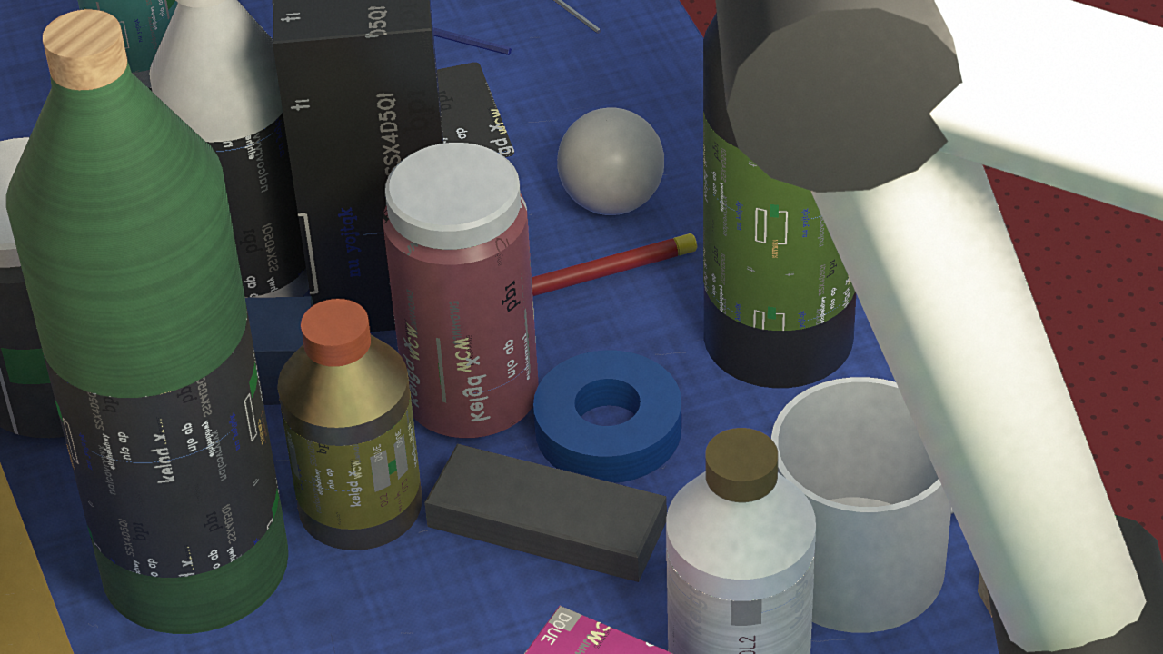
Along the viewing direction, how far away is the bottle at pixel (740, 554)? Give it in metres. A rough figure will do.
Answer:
1.05 metres
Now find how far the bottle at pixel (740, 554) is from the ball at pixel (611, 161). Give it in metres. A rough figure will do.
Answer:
0.33 metres
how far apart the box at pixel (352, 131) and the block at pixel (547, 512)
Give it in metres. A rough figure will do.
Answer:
0.20 metres
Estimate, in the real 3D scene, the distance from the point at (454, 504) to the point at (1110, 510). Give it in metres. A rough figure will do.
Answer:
0.37 metres
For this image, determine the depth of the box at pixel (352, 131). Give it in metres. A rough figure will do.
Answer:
1.21 metres
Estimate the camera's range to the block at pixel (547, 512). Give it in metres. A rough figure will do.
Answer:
1.19 metres
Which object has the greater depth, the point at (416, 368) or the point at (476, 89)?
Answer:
The point at (476, 89)
